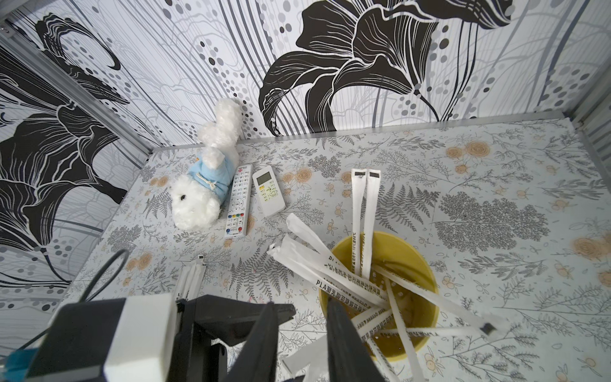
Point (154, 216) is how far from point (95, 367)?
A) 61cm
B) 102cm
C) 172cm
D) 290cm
A
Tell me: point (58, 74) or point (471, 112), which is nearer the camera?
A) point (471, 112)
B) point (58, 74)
A
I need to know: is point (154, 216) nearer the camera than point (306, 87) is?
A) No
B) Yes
A
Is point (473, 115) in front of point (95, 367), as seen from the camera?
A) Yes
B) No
B
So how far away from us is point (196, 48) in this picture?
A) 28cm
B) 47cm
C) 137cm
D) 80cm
B
